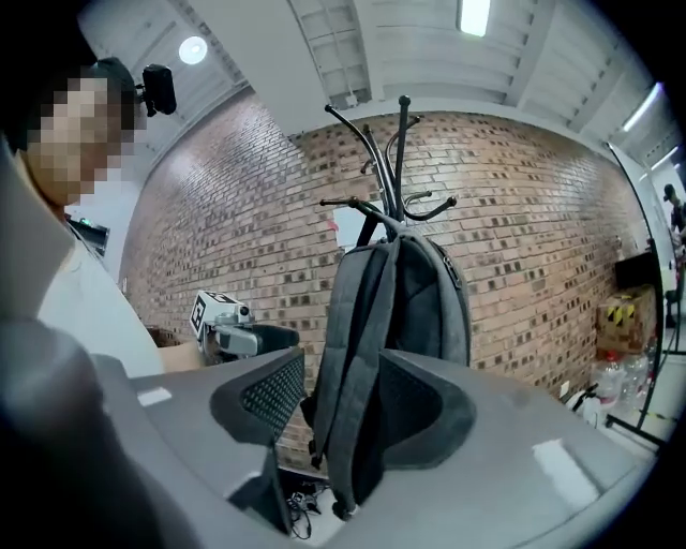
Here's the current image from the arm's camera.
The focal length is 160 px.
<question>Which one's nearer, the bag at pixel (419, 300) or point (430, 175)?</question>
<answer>The bag at pixel (419, 300)</answer>
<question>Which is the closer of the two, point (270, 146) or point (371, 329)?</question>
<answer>Point (371, 329)</answer>
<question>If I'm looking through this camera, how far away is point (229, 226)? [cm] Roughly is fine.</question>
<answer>100 centimetres</answer>
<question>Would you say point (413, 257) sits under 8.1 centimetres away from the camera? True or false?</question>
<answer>False</answer>
